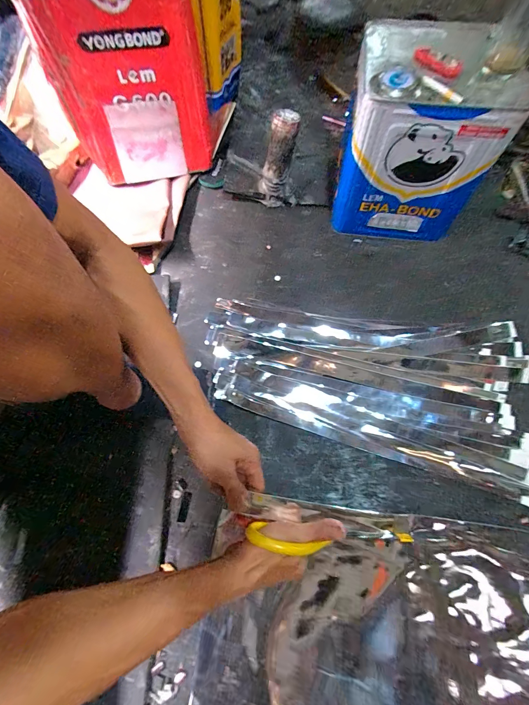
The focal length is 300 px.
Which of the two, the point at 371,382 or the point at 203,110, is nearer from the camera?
the point at 371,382

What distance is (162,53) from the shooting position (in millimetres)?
497

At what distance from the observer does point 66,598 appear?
0.913 ft

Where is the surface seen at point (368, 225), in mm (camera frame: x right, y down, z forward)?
(214, -263, 608)

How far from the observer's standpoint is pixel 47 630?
256 mm

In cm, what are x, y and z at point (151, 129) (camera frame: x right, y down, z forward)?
(-23.1, -45.8, 59.6)

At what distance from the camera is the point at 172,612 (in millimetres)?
290

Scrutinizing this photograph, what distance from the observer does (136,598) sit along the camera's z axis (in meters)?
0.290

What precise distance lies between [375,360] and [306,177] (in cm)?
47.6

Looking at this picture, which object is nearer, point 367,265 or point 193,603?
point 193,603

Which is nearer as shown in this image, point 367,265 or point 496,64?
point 496,64

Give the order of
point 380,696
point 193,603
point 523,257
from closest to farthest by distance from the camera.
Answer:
point 193,603, point 380,696, point 523,257

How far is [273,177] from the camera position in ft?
1.993

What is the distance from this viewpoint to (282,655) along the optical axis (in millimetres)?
399

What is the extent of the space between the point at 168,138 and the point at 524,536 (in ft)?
3.045

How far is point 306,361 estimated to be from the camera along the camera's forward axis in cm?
53.6

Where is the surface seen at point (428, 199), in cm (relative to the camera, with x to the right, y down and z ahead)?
(29.6, -27.7, 52.9)

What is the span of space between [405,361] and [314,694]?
0.465 metres

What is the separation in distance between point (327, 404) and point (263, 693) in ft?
1.225

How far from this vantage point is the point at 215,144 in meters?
0.647

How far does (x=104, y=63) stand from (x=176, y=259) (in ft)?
1.115

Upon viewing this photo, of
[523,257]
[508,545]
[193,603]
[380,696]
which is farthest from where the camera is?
[523,257]

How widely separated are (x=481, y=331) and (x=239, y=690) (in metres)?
0.623
